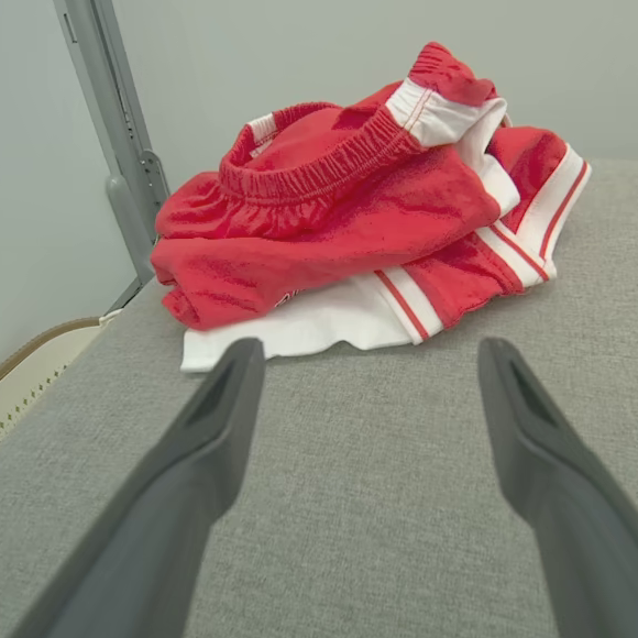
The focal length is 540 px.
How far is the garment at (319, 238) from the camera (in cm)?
30.3
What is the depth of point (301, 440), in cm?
23.8
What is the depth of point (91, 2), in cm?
74.5
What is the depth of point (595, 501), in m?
0.070
